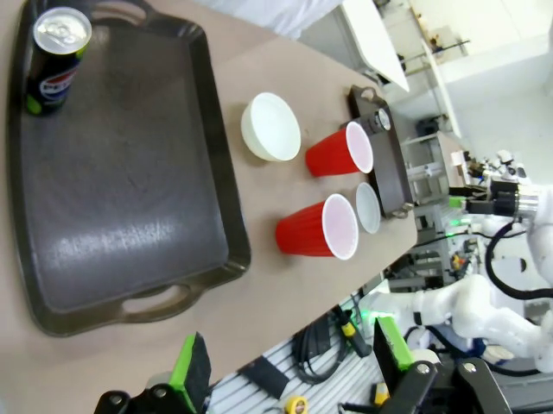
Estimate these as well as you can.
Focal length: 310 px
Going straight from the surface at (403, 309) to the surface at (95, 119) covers 997 mm.
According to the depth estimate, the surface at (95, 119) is 316 mm from the camera.
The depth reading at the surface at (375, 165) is 839 mm.
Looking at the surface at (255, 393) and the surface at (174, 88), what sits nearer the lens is the surface at (174, 88).
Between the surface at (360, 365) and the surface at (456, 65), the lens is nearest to the surface at (360, 365).
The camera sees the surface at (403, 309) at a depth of 942 mm.
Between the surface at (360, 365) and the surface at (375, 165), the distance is 660 mm.
